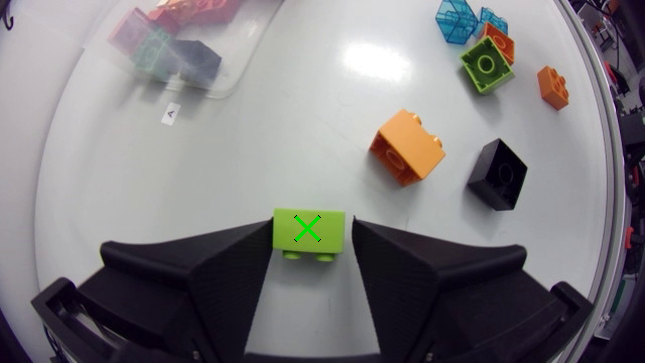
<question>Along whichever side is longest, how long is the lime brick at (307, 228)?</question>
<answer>It measures roughly 3.0 cm.</answer>
